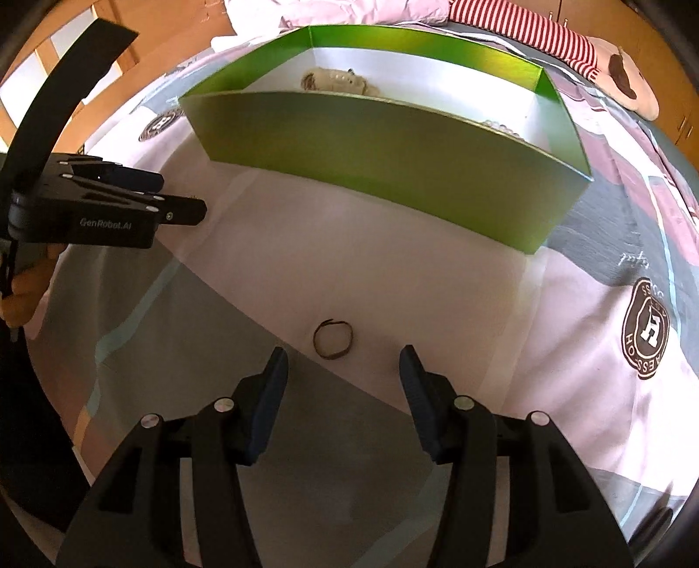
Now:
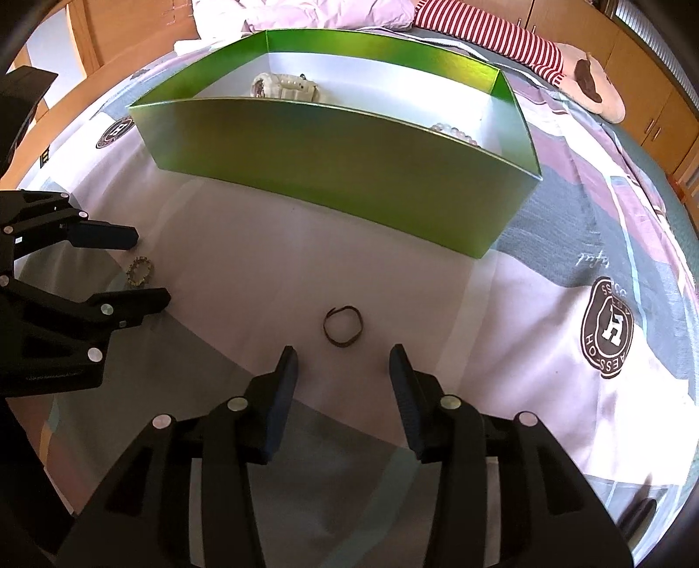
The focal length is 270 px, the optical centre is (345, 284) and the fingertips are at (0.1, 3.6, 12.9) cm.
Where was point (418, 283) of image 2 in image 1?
[474, 277]
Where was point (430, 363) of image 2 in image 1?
[485, 356]
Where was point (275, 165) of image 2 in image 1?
[330, 157]
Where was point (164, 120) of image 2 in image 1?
[215, 112]
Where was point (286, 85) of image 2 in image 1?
[335, 79]
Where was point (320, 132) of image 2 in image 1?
[373, 126]
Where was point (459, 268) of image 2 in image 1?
[513, 264]
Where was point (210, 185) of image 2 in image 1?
[266, 176]
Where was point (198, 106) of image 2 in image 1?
[251, 99]
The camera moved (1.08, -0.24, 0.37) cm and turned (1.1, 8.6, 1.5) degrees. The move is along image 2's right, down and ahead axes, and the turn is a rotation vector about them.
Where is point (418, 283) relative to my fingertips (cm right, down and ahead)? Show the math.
Same point in image 1: (474, 277)
Lens distortion: too large to triangulate
Depth by eye ≈ 14.4 cm
Right of the camera = (x - centre x) × depth / focal length = (418 - 345) × 14.4 / 270 = 3.9 cm
Down from the camera = (y - centre y) × depth / focal length = (283 - 284) × 14.4 / 270 = -0.1 cm
From the fingertips = (right, down, depth) - fingertips = (3.9, -0.1, 14.4) - (0.1, 3.6, 12.9) = (3.8, -3.7, 1.5) cm
Would the fingertips close on that exact spot? no
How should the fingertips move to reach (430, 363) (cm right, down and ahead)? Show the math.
Same point in image 1: (485, 356)
Lens distortion: too large to triangulate
Depth by eye ≈ 12.6 cm
Right of the camera ≈ 4.3 cm
Down from the camera ≈ 3.9 cm
From the fingertips = (right, down, depth) - fingertips = (4.3, 3.9, 12.6) - (0.1, 3.6, 12.9) = (4.2, 0.3, -0.3) cm
Would the fingertips close on that exact spot? maybe
